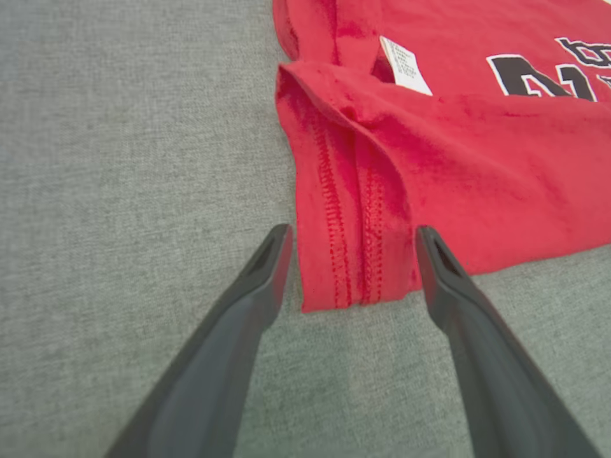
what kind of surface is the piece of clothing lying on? it's lying on a grey, woven-looking fabric surface.
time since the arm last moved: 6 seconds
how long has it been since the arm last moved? it's been 6 seconds since the arm last moved.
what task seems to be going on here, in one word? folding
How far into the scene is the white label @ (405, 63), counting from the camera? 15.4 cm.
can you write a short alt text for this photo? two dark gripper fingers are close to a red garment with black and white lettering.
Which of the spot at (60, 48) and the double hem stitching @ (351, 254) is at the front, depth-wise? The double hem stitching @ (351, 254).
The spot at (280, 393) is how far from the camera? 11.2 cm.
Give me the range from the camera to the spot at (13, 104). 13.1 cm.
